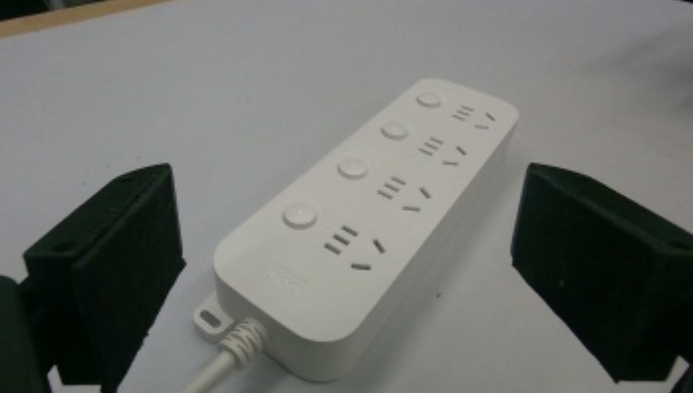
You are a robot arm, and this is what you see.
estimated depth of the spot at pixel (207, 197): 241 millimetres.
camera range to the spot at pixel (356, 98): 330 millimetres.
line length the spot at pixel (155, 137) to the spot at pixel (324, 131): 112 millimetres.
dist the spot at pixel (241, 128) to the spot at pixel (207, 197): 71 millimetres.
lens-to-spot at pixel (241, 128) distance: 293 millimetres.
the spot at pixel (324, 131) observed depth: 295 millimetres.
